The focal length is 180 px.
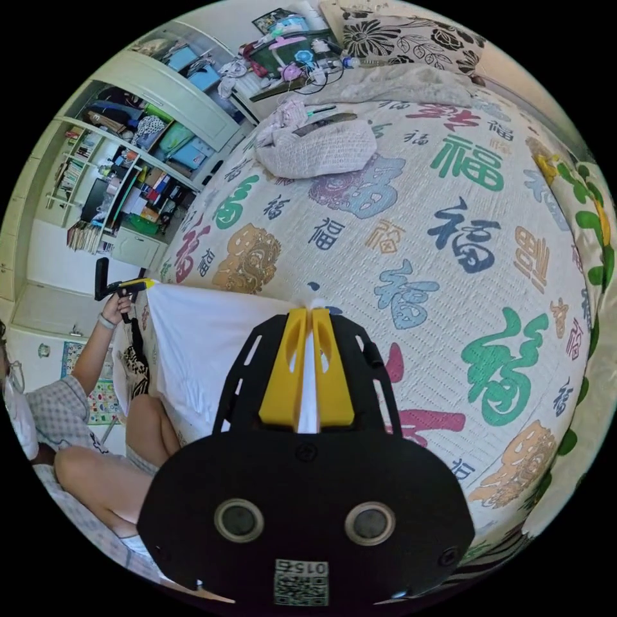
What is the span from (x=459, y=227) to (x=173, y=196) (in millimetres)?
2180

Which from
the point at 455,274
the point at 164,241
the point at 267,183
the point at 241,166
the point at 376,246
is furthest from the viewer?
the point at 164,241

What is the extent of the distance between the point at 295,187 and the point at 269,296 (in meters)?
0.231

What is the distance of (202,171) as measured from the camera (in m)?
1.329

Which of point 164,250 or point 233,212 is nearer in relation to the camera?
point 233,212

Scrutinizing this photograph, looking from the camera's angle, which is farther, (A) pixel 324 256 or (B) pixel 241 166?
(B) pixel 241 166

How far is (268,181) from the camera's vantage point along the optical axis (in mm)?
358

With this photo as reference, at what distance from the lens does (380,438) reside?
47 mm

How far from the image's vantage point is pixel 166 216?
1672mm

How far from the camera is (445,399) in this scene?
0.162 metres

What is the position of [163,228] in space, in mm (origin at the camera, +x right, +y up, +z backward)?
(-1899, 1087, -1731)

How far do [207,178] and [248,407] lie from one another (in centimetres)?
223.4

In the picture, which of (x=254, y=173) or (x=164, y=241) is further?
(x=164, y=241)

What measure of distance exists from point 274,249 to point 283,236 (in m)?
0.029

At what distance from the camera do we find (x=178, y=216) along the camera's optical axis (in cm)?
163.0

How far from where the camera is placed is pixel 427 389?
17.4 cm

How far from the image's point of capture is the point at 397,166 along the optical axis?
0.229 meters

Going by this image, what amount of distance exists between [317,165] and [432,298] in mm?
282

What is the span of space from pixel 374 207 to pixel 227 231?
33.1cm

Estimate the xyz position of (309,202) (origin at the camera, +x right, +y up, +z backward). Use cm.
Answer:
(-0.1, 19.8, -29.2)

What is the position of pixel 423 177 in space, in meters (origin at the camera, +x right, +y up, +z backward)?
(0.182, 0.214, -0.205)

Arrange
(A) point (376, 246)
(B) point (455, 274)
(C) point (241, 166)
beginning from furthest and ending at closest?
(C) point (241, 166)
(A) point (376, 246)
(B) point (455, 274)

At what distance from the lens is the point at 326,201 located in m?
0.277
